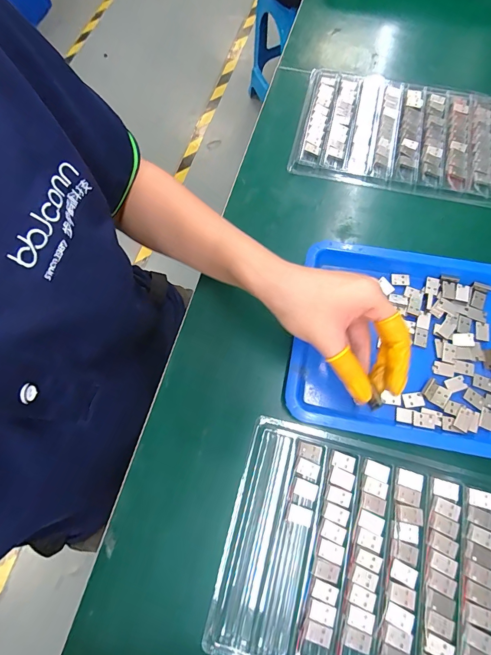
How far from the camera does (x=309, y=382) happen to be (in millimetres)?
330

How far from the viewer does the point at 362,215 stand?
0.373 m

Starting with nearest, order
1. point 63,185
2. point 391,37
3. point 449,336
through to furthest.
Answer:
point 63,185, point 449,336, point 391,37

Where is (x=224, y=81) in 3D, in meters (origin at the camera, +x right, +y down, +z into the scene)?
(-0.094, -1.114, 1.465)

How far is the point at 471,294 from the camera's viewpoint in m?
0.333

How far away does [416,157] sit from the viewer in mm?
380

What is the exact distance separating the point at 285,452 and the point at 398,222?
0.877 ft

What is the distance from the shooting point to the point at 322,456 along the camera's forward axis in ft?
1.008

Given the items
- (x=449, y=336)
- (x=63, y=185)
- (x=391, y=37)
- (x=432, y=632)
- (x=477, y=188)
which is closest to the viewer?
(x=63, y=185)

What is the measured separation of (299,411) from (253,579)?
0.130 metres

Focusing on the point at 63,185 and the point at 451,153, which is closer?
the point at 63,185

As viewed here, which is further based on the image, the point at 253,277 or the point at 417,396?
the point at 417,396

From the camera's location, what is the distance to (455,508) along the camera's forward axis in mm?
287

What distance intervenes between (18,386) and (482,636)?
1.162ft

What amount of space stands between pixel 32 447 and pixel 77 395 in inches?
1.42

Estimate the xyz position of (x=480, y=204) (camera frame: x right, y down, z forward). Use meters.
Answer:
(0.264, -0.139, 0.363)

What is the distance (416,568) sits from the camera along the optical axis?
282 mm

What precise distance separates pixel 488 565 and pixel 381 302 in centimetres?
21.9

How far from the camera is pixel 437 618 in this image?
0.897 ft

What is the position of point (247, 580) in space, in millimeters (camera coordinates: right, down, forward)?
(3, 193, 296)

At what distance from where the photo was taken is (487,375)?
12.26 inches

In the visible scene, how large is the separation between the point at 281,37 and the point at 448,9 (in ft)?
2.730

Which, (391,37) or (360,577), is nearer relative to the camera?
(360,577)
